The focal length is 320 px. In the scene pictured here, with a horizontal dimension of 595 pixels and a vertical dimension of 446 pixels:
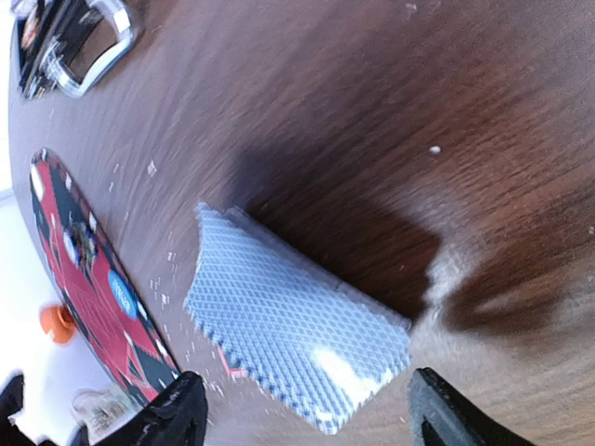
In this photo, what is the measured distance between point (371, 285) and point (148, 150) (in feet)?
0.443

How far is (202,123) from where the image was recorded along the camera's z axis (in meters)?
0.129

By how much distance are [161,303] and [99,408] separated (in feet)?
1.767

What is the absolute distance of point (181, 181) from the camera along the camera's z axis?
0.150m

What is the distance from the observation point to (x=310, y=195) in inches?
4.44

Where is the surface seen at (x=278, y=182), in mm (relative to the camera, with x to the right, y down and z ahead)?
(-9, -14, 118)

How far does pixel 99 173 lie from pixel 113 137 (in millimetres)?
48

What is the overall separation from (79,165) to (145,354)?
0.680ft

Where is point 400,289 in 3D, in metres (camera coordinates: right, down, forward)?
(0.035, 0.025, 0.106)

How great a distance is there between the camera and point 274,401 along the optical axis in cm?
18.4

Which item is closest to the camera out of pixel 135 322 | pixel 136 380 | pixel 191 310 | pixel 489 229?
pixel 489 229

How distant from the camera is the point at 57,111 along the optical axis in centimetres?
22.9

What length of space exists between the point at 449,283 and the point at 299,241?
0.058 metres

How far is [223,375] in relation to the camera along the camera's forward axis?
0.684 ft

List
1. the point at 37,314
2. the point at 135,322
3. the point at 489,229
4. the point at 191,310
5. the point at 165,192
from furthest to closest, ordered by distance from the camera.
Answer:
the point at 37,314 → the point at 135,322 → the point at 165,192 → the point at 191,310 → the point at 489,229

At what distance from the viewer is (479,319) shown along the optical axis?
9.3cm

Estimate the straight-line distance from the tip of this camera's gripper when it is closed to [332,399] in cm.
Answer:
2.3

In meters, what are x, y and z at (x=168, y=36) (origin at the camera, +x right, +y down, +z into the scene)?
(-0.062, -0.086, 0.122)

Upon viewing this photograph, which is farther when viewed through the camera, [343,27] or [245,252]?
[245,252]

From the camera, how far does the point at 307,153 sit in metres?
0.107

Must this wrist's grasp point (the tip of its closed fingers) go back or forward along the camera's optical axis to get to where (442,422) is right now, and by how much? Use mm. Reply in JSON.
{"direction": "back", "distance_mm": 28}

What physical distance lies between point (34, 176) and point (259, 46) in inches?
17.35

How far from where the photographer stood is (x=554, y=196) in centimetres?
6.9

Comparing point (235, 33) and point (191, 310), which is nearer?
point (235, 33)

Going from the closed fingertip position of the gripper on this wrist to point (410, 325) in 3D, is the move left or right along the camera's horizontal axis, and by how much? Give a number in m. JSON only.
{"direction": "right", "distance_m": 0.039}

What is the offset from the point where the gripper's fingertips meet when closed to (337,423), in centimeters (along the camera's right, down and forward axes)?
(1.3, 2.8, 1.8)

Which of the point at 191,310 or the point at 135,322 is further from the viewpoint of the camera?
the point at 135,322
